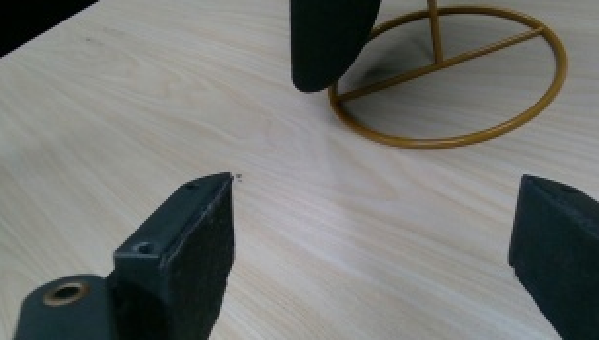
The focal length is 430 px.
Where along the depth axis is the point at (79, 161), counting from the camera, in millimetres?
352 mm
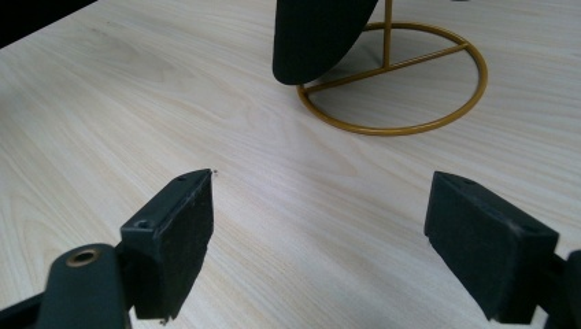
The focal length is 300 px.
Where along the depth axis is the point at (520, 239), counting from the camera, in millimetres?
63 mm
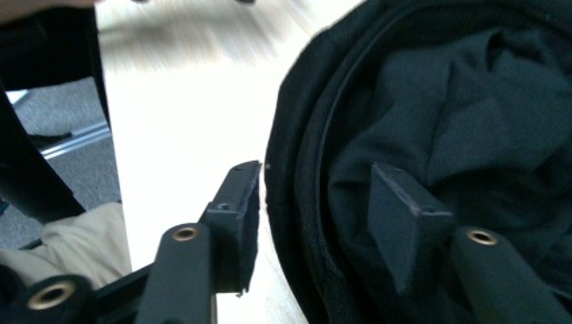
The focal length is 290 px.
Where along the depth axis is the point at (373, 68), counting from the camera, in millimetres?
133 mm
